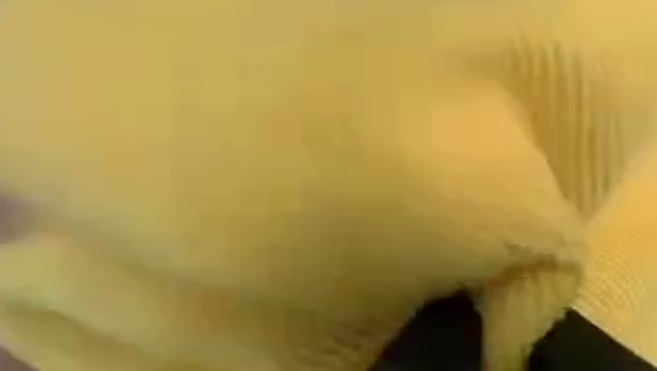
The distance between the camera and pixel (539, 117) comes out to 4 in.
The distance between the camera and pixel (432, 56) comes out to 4 in.
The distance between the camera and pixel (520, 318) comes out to 3 in.
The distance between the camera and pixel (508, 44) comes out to 4 in.
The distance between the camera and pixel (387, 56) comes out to 4 in.
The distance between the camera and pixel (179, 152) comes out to 4 in.
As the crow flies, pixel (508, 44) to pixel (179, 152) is 2 in.
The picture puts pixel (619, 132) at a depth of 4 in.
